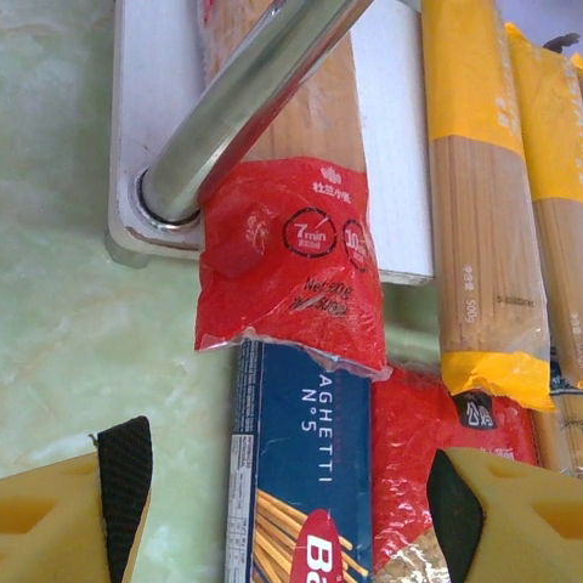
how far to strafe and how far to raise or lower to aim at the dark-blue box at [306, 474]
Answer:
Right 6 millimeters; down 118 millimeters.
How much further along its pointing direction must the tool tip go to reach the level of the dark-blue box?
Answer:
90 millimeters.
The red-ended spaghetti bag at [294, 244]: how far in front of the fingers, along the direction the hand points?
Answer:
91 millimeters.
